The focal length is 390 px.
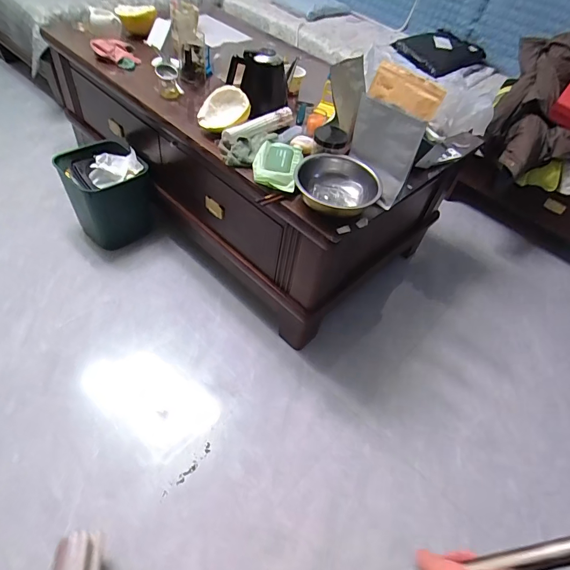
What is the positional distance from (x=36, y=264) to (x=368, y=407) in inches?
43.65

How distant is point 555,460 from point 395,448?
1.543 ft

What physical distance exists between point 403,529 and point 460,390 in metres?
0.467

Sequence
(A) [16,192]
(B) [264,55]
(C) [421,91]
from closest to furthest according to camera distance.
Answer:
1. (C) [421,91]
2. (B) [264,55]
3. (A) [16,192]

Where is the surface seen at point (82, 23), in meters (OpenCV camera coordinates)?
(-0.694, -0.897, 1.326)

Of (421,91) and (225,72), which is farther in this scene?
(225,72)

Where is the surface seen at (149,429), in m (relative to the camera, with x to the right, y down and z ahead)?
(-0.352, 0.376, 1.003)

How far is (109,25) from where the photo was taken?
1.206 metres

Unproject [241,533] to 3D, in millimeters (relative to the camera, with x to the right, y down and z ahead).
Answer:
(-100, 565, 879)

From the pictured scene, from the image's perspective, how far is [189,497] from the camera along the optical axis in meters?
0.904

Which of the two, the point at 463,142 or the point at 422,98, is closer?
the point at 422,98

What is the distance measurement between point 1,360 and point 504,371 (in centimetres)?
153.2

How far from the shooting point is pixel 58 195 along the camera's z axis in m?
1.429

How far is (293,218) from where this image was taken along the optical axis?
0.862m

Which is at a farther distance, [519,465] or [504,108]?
[504,108]

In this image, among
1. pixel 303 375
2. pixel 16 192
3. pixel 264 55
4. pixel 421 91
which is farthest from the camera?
pixel 16 192

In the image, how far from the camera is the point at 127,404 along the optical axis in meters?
1.038

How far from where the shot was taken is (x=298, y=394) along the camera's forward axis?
3.674 feet

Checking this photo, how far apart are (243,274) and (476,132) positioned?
872 millimetres

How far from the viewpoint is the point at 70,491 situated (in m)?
0.874

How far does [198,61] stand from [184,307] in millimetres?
746

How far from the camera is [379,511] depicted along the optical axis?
3.101 ft

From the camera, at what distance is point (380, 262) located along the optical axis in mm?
1265
